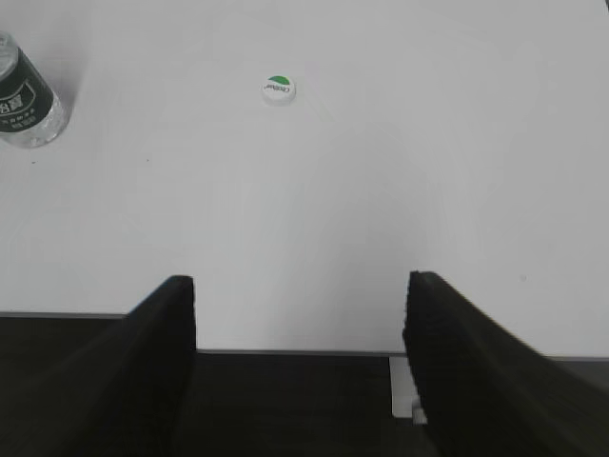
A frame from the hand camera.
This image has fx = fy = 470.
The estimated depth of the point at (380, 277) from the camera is 36.3 centimeters.
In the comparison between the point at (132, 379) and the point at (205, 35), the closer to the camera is the point at (132, 379).
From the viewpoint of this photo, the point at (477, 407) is 7.9 centimeters away.
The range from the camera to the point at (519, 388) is 7.0 centimeters.
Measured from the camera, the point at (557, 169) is 40.5 centimeters away.
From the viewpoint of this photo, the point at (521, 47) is 46.4 centimeters away.
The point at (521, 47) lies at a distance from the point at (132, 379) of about 49.2 centimeters.
